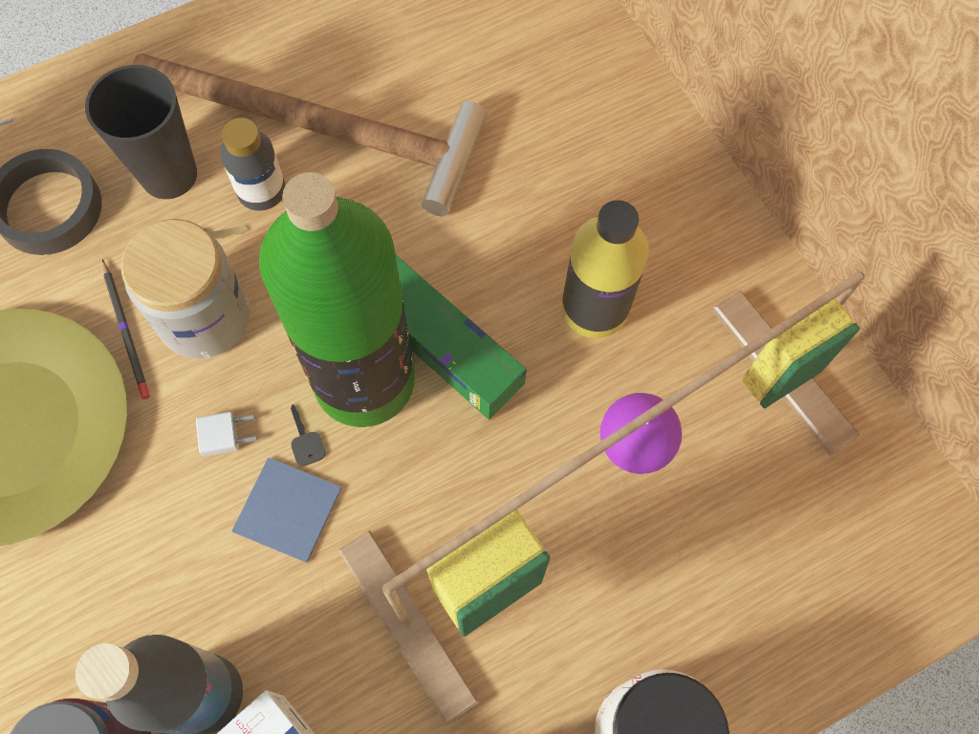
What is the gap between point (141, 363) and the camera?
892 mm

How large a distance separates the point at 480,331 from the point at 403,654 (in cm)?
26.7

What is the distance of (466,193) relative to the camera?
37.58 inches

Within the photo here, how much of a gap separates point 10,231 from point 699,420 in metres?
0.622

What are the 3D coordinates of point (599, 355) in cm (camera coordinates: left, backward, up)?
(-9.6, -90.0, 1.0)

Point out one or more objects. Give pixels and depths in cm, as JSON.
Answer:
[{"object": "plug", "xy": [220, 433], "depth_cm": 85.5}]

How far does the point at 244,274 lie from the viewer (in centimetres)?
92.3

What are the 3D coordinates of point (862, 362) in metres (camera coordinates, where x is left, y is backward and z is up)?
(-0.325, -0.900, 0.004)

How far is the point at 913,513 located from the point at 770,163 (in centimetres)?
32.3

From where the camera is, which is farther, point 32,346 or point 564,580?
point 32,346

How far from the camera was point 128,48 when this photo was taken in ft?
3.305

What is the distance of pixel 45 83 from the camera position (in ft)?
3.254

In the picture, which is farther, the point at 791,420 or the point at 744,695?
the point at 791,420

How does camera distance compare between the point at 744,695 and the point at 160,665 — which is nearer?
the point at 160,665

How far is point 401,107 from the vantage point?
987mm

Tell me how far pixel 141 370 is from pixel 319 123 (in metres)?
0.277

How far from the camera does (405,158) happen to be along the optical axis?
958mm

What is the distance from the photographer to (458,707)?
78.4 centimetres
